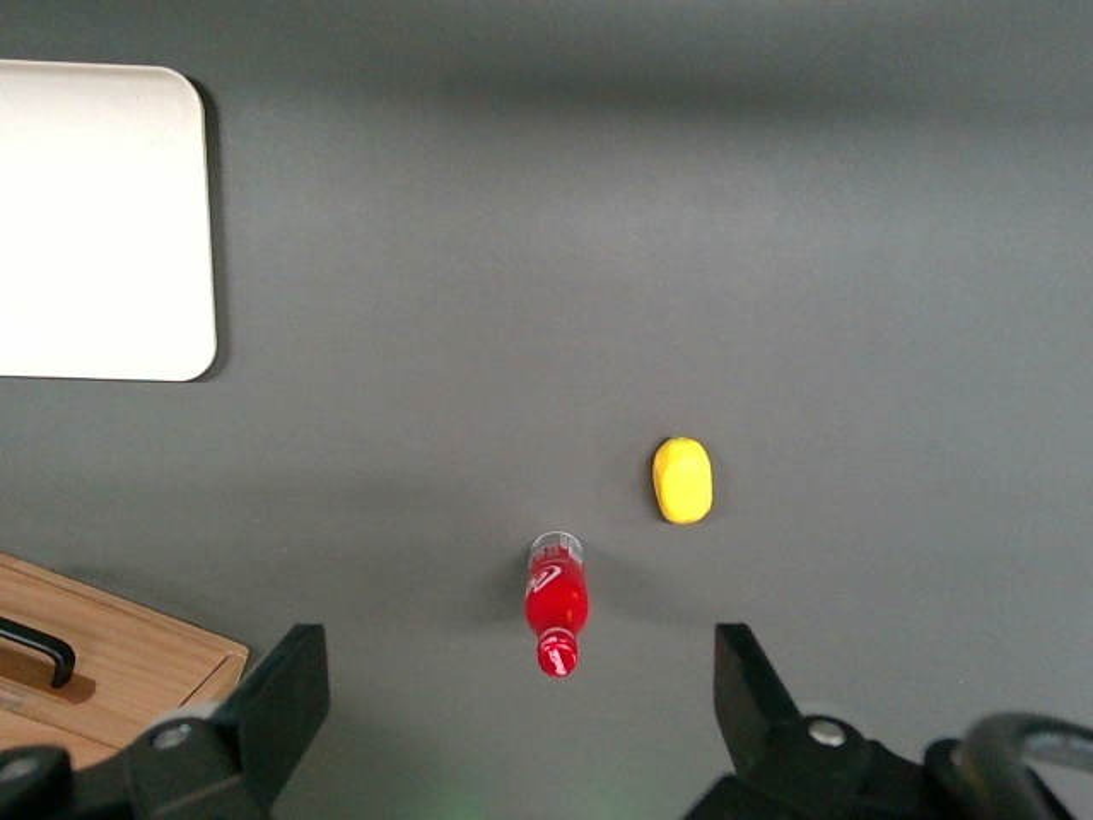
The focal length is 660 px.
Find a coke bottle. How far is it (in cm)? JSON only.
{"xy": [555, 597], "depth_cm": 50.9}
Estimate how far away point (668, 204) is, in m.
0.58
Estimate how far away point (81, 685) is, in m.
0.52
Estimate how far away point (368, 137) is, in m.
0.57
